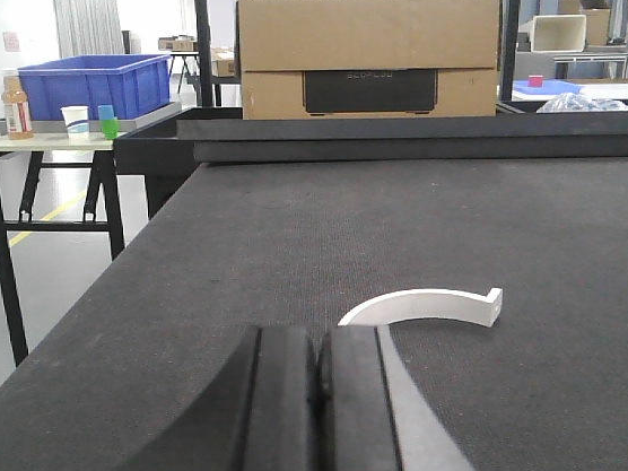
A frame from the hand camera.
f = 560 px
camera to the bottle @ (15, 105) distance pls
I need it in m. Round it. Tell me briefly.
The bottle @ (15, 105) appears at a camera distance of 1.61 m.

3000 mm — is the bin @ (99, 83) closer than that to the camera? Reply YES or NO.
YES

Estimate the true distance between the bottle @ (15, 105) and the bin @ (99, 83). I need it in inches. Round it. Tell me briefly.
As the crow flies, the bottle @ (15, 105) to the bin @ (99, 83) is 10 in.

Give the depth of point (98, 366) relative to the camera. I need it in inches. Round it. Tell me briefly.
From the lens, point (98, 366) is about 17 in away.

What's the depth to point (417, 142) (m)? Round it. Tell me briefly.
Measured from the camera, point (417, 142) is 1.04 m away.

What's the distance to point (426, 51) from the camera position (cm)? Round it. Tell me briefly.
The camera is separated from point (426, 51) by 100 cm.

